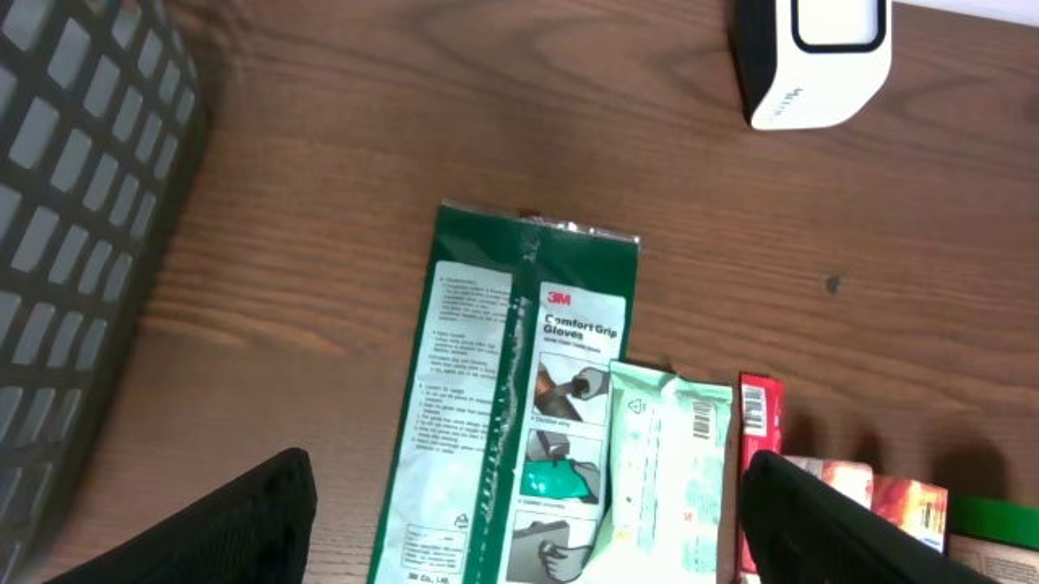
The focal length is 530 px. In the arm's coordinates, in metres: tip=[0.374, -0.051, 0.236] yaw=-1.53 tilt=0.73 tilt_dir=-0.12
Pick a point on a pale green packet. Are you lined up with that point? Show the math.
Pale green packet: pixel (672, 412)
Going straight down, the gripper lands at: (464, 447)
Gap right in the picture ≈ 0.127 m
Gap up in the picture ≈ 0.022 m
Picture right, in the arm's axes = (cos(yaw), sin(yaw)) = (cos(-1.53), sin(-1.53)) = (0.041, -0.999)
Picture up, in the arm's axes = (-sin(yaw), cos(yaw)) = (0.999, 0.041)
Move = gap right × picture right + gap up × picture up = 0.127 × (0.041, -0.999) + 0.022 × (0.999, 0.041) = (0.027, -0.126) m
New position = tip + move = (0.374, -0.051) + (0.027, -0.126) = (0.401, -0.177) m
Distance to move = √(0.027² + (-0.126)²) = 0.129 m
Lined up (within 0.02 m)? 0.129 ≥ 0.02, so no
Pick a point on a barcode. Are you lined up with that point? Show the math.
Barcode: pixel (755, 412)
Going straight down, the gripper lands at: (464, 447)
Gap right in the picture ≈ 0.191 m
Gap up in the picture ≈ 0.023 m
Picture right, in the arm's axes = (cos(yaw), sin(yaw)) = (cos(-1.53), sin(-1.53)) = (0.041, -0.999)
Picture up, in the arm's axes = (-sin(yaw), cos(yaw)) = (0.999, 0.041)
Move = gap right × picture right + gap up × picture up = 0.191 × (0.041, -0.999) + 0.023 × (0.999, 0.041) = (0.031, -0.190) m
New position = tip + move = (0.374, -0.051) + (0.031, -0.190) = (0.405, -0.241) m
Distance to move = √(0.031² + (-0.190)²) = 0.193 m
Lined up (within 0.02 m)? 0.193 ≥ 0.02, so no
